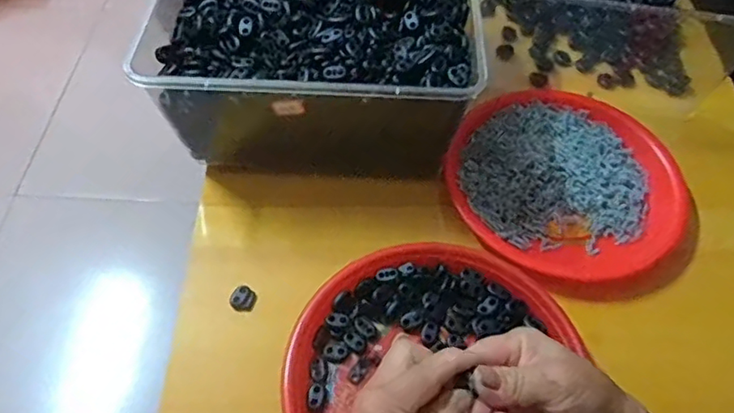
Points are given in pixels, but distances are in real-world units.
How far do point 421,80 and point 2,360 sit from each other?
39.45 inches

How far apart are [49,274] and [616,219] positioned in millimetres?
1096

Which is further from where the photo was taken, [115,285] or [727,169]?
[115,285]

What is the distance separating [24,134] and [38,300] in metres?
0.888

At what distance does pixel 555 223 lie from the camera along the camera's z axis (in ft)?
1.852

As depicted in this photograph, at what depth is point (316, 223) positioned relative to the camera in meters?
0.562

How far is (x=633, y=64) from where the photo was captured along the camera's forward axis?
0.707 m

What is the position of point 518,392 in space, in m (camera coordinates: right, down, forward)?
(0.093, 0.114, 0.359)

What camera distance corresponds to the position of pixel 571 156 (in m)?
0.599

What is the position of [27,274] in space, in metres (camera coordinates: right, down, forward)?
(-0.682, 0.137, 1.172)

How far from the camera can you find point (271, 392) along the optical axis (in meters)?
0.463

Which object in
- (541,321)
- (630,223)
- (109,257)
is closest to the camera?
(541,321)

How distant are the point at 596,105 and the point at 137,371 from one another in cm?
90.3

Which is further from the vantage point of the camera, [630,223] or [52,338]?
[52,338]

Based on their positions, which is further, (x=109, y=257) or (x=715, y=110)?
(x=109, y=257)

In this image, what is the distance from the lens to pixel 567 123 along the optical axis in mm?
626

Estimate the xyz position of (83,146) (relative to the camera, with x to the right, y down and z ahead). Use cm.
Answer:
(-62.5, -13.3, 128.9)

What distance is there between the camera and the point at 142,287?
4.028ft

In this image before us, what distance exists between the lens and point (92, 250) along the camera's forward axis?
1.250 metres

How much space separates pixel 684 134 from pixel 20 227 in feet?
3.946

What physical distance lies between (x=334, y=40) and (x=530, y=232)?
256mm

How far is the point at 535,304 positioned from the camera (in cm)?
50.1

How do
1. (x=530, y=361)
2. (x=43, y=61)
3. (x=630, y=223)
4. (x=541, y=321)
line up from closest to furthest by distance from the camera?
1. (x=530, y=361)
2. (x=541, y=321)
3. (x=630, y=223)
4. (x=43, y=61)
